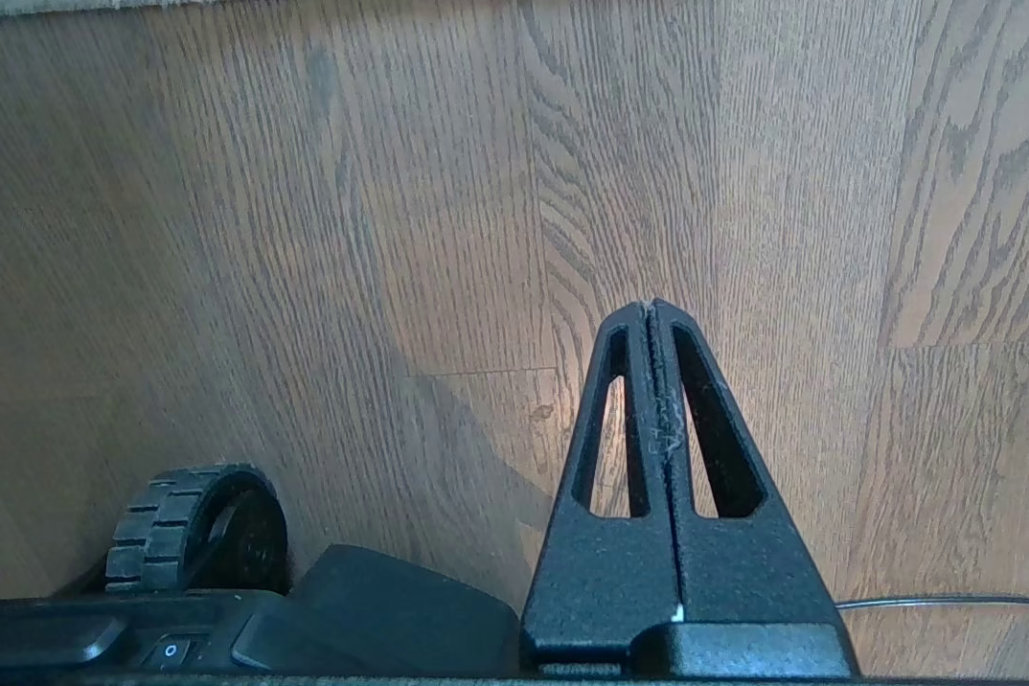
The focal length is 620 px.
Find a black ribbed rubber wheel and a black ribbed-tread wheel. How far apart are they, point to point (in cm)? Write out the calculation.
Black ribbed rubber wheel: at (162, 533), depth ≈ 42.5 cm
Black ribbed-tread wheel: at (200, 535), depth ≈ 43.9 cm
Difference in the image plane ≈ 1.8 cm
Depth difference = 43.9 − 42.5 = 1.4 cm
Straight-line distance = √(difference in the image plane² + depth difference²) = √(1.8² + 1.4²) = 2.3 cm
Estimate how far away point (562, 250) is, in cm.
44.8
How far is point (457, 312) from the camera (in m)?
0.470
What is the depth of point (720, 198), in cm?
42.9
